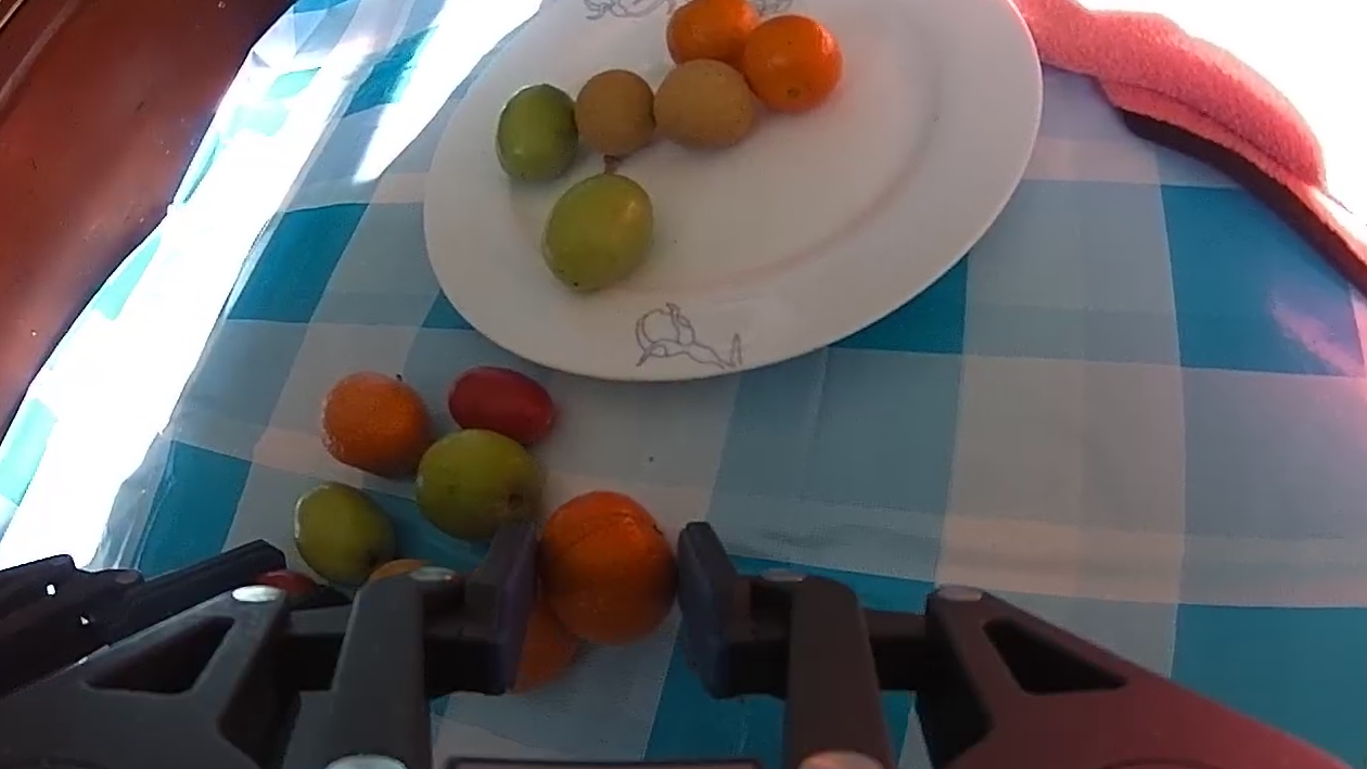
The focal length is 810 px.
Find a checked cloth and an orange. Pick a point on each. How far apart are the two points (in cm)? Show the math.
Checked cloth: pixel (1101, 380), depth ≈ 16.5 cm
Orange: pixel (608, 563), depth ≈ 13.2 cm
Gap in the image plane ≈ 12.1 cm
Depth gap = 16.5 - 13.2 = 3.3 cm
Distance = sqrt(gap in the image plane^2 + depth gap^2) = sqrt(12.1^2 + 3.3^2) = 12.5 cm
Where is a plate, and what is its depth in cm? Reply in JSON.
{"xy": [918, 186], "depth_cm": 20.0}
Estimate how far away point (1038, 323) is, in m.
0.179
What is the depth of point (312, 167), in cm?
35.3
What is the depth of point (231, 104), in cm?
43.8
